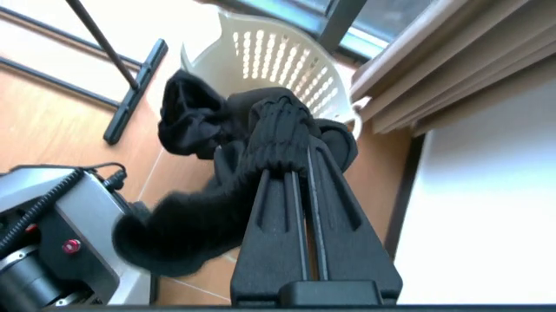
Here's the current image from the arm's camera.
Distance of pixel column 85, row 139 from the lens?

89.0 cm.

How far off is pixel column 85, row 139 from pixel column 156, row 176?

25.5 cm.

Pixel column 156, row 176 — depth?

90.2 cm.

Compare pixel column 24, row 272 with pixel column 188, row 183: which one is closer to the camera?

Pixel column 24, row 272.

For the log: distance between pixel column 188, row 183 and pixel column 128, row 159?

20.4 cm.

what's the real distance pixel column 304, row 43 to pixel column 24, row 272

91.7 cm.

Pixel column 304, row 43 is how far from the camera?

78.9 cm.

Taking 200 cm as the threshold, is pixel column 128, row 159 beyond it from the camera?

No.

